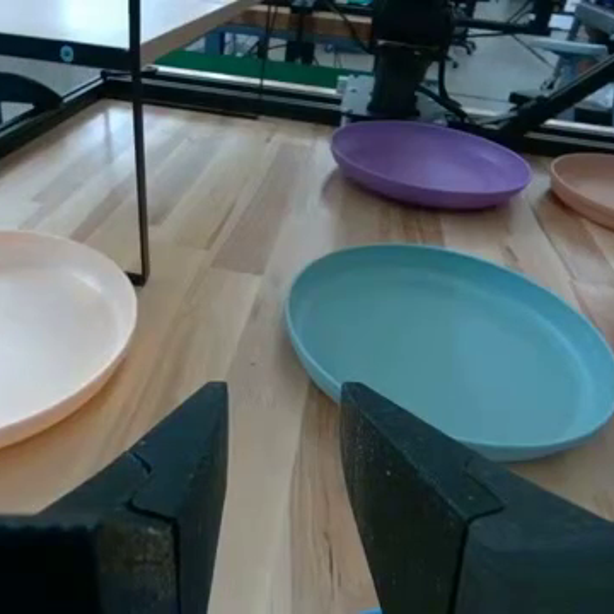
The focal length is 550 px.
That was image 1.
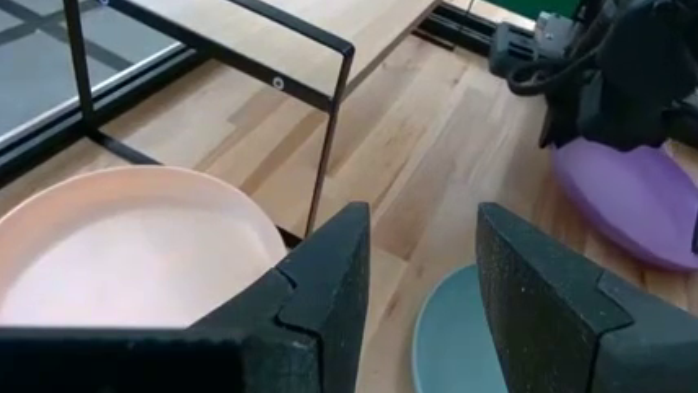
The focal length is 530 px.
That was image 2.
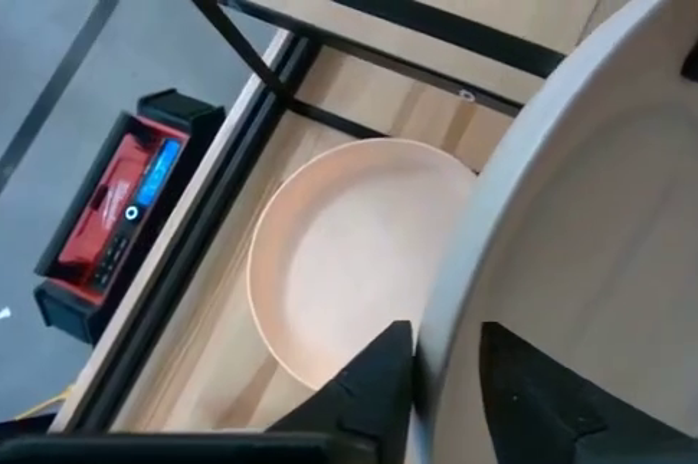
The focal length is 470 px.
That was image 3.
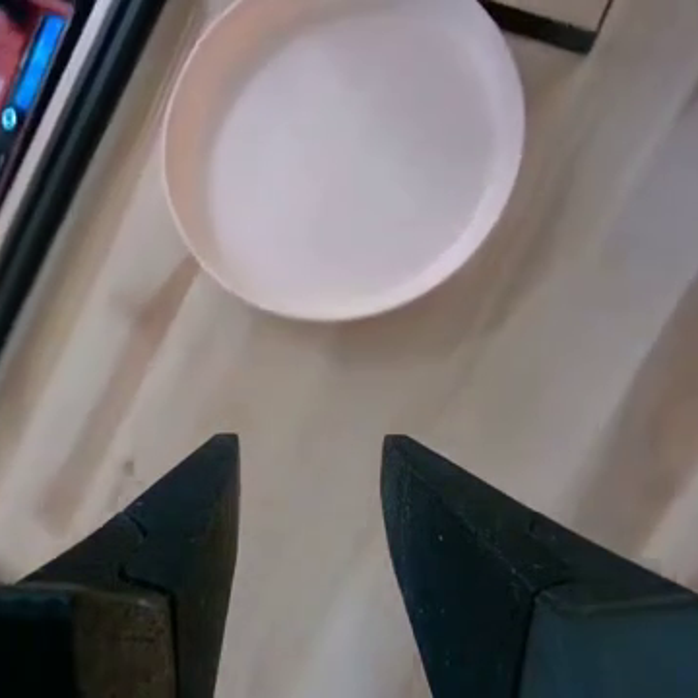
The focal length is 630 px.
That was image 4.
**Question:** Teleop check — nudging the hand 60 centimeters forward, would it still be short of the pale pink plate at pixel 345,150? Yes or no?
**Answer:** no

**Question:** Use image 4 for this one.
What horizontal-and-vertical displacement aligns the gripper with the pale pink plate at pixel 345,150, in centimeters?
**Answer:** 3.4 right, then 4.3 up

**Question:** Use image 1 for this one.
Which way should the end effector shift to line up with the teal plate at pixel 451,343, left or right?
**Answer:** right

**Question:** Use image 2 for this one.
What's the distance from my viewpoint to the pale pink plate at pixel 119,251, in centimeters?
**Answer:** 35.4

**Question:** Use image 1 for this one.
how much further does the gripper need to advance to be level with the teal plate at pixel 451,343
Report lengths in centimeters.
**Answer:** 21.1

